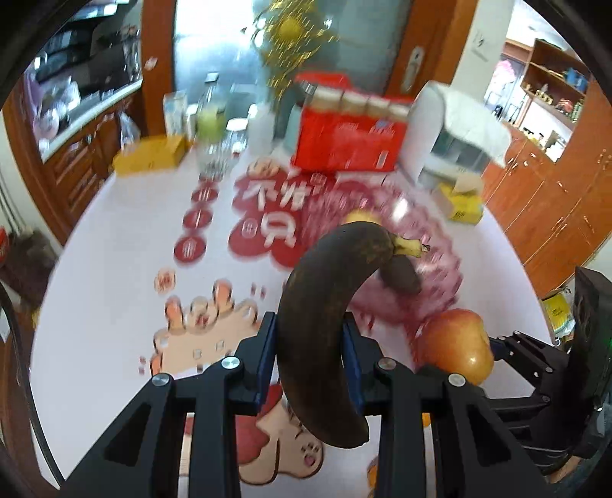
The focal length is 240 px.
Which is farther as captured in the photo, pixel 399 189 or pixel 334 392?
pixel 399 189

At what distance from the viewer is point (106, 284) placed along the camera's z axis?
274 mm

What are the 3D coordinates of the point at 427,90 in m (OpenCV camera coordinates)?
(0.308, -0.423, 0.415)

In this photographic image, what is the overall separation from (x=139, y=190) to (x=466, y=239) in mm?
775

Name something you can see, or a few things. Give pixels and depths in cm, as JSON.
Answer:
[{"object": "tablecloth", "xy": [114, 238], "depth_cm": 32.5}]

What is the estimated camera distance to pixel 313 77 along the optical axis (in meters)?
0.367

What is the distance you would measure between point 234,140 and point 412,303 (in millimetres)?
537

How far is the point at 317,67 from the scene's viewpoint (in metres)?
0.466

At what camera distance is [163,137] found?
1.518 feet

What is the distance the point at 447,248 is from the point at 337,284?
1.100 feet

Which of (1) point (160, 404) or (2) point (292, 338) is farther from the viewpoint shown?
(2) point (292, 338)

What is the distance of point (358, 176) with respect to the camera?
548 mm

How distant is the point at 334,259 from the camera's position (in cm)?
11.4

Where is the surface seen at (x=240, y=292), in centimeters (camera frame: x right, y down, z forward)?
(-8.9, 4.4, 31.5)

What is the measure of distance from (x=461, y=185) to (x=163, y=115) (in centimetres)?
80.0

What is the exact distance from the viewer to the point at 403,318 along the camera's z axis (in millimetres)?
263

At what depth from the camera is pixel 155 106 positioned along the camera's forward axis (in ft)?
1.445

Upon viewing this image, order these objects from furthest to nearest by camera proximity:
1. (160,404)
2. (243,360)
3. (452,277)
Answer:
(452,277), (243,360), (160,404)
